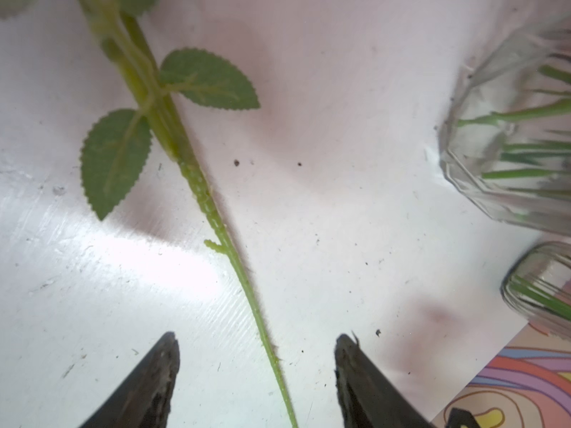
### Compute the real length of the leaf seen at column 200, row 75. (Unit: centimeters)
4 centimeters

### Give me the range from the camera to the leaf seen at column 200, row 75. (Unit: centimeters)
9 centimeters

